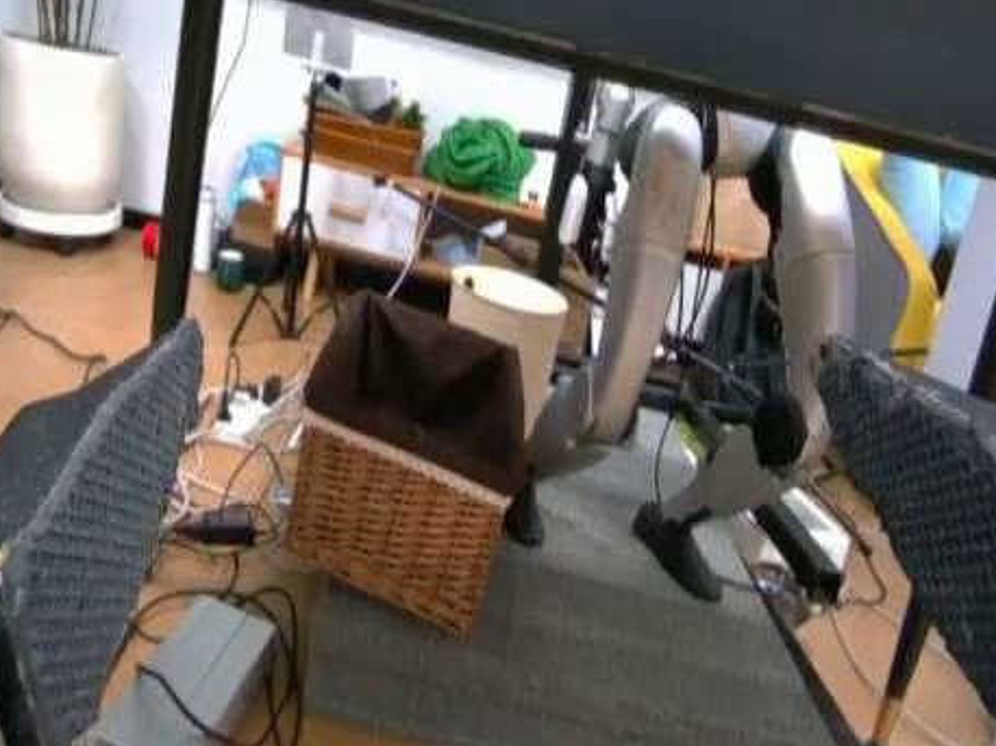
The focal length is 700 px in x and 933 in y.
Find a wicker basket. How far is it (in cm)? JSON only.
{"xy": [386, 520], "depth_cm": 99.7}
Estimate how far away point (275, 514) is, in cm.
136.3
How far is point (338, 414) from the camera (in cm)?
96.5
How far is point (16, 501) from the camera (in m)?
0.072
